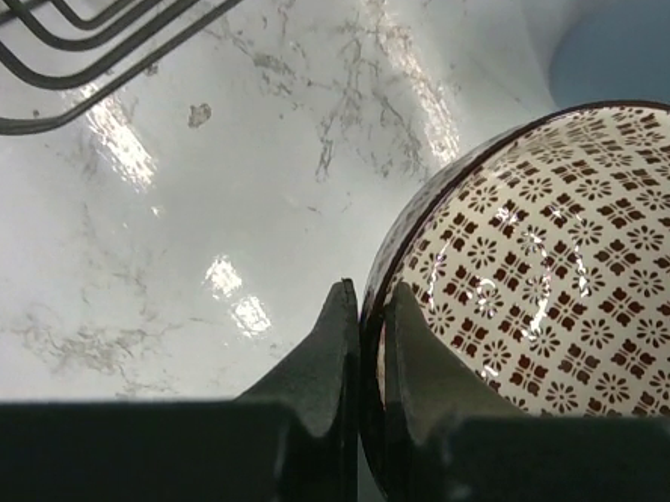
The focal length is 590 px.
How far away does the point at (267, 65) sit from the point where this was shot (m)? Answer: Roughly 0.236 m.
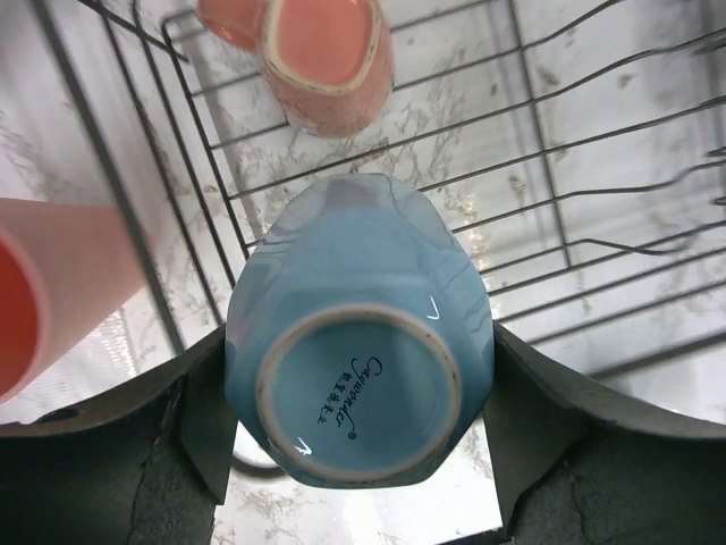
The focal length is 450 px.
How far away does the point at (273, 420) sit from the point where this was shot (m)? Answer: Roughly 0.098 m.
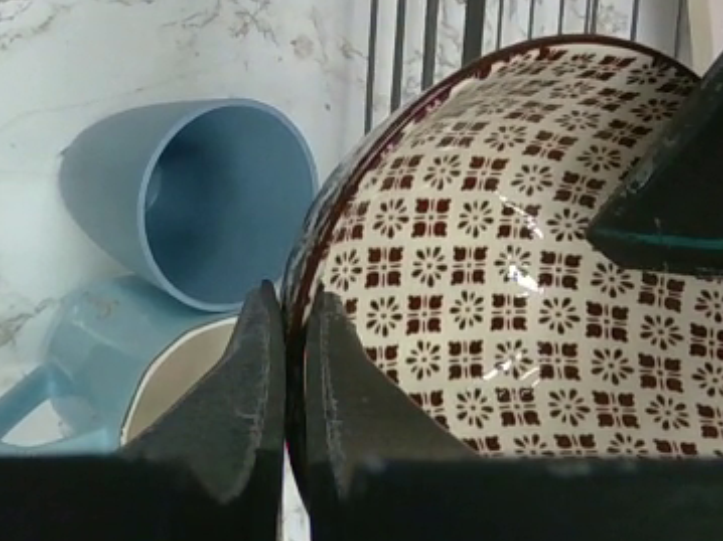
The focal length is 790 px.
How far away does the point at (17, 186) sit from the point where this was shot (m)? Answer: Roughly 0.330 m.
